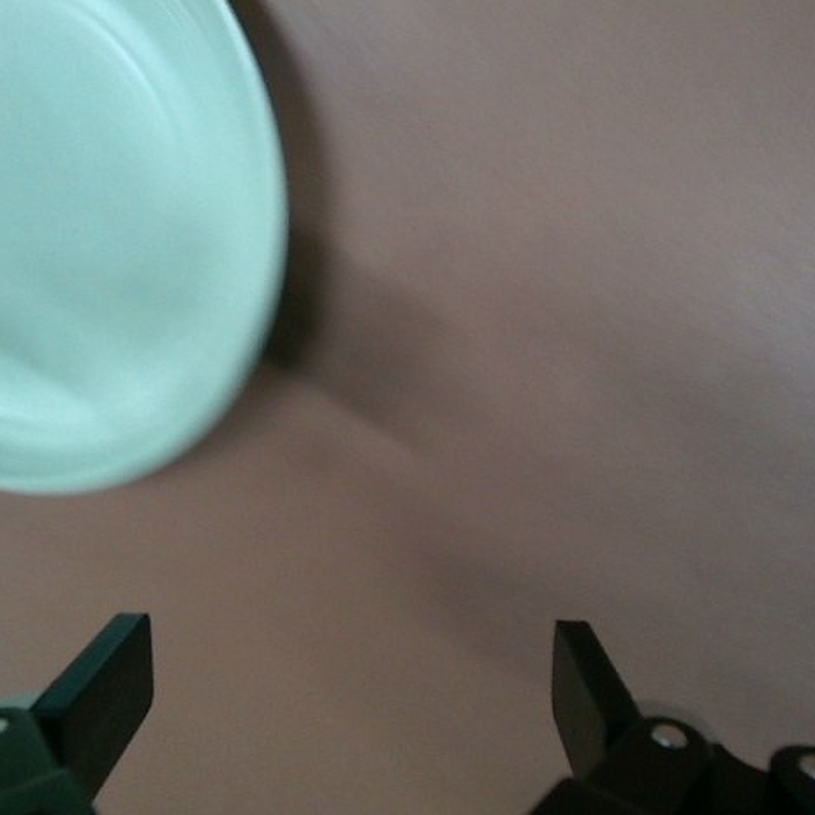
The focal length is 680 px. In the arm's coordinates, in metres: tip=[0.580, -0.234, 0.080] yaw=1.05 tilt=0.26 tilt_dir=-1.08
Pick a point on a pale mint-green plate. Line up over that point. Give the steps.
Pale mint-green plate: pixel (57, 155)
Spot straight below the gripper: (399, 505)
Error right in the image ~ -0.106 m
Error up in the image ~ 0.120 m
Image right, in the arm's axes = (cos(yaw), sin(yaw)) = (cos(1.05), sin(1.05)) = (0.498, 0.867)
Image up, in the arm's axes = (-sin(yaw), cos(yaw)) = (-0.867, 0.498)
Move = error right * image right + error up * image up = -0.106 * (0.498, 0.867) + 0.120 * (-0.867, 0.498) = (-0.157, -0.032) m
Target = tip + move = (0.580, -0.234) + (-0.157, -0.032) = (0.423, -0.266) m
Distance to move = sqrt((-0.157)**2 + (-0.032)**2) = 0.160 m
Lined up before the move (within 0.02 m)? 0.160 >= 0.02, so no
